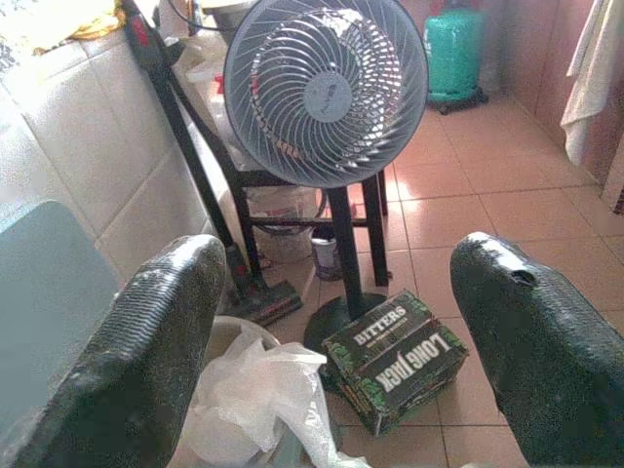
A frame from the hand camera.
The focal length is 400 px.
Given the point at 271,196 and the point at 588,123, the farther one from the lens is the point at 588,123.
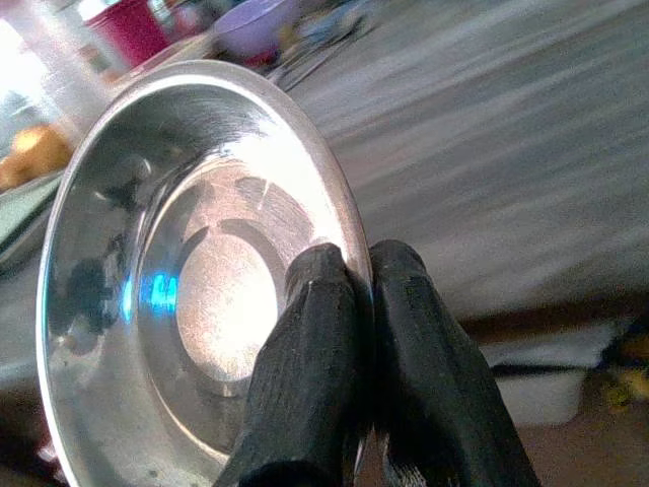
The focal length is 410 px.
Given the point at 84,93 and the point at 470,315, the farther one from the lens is the point at 84,93.
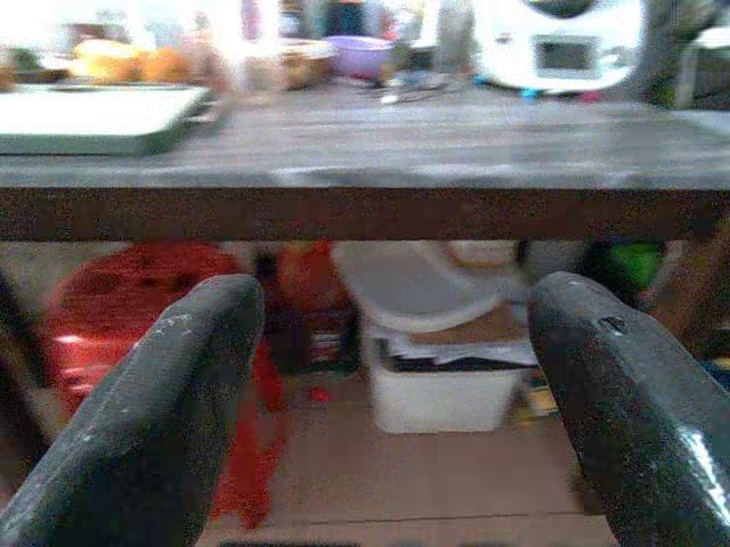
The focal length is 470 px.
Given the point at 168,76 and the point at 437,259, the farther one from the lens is the point at 437,259.
